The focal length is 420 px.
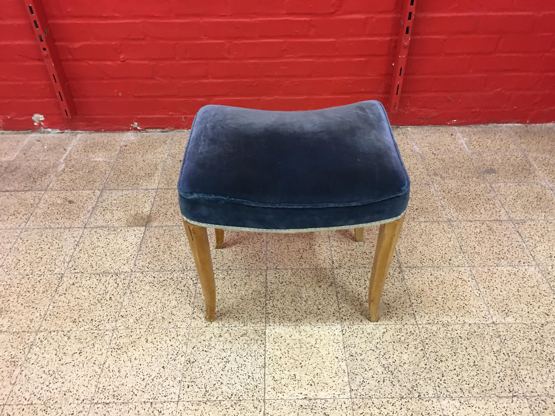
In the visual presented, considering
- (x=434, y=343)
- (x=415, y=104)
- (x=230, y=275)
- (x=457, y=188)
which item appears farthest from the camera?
(x=415, y=104)

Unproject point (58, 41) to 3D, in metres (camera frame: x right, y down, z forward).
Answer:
(-1.01, -0.77, 1.93)

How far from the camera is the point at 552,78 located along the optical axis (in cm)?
207

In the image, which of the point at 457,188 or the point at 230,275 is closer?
the point at 230,275

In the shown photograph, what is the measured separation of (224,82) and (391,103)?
836mm

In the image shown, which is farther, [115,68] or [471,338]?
[115,68]

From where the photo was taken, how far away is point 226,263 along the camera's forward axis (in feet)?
4.88

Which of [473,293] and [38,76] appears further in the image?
[38,76]

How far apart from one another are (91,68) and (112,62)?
0.11 m

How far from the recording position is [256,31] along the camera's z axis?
191 cm

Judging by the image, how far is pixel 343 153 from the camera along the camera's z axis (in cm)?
104

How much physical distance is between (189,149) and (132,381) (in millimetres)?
649

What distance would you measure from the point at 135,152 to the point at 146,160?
10cm

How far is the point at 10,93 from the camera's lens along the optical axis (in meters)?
2.06

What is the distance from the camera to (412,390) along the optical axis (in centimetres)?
110

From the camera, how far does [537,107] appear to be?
2.16 m

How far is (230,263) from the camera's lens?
149 centimetres

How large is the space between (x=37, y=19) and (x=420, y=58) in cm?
174

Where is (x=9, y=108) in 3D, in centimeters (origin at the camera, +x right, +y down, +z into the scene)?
(-136, -51, 212)

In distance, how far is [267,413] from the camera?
1.06 metres

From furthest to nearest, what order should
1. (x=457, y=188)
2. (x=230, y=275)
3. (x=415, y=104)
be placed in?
1. (x=415, y=104)
2. (x=457, y=188)
3. (x=230, y=275)

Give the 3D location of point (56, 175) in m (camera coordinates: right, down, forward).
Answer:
(-1.01, -0.15, 1.91)

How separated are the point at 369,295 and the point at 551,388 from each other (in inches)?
20.3
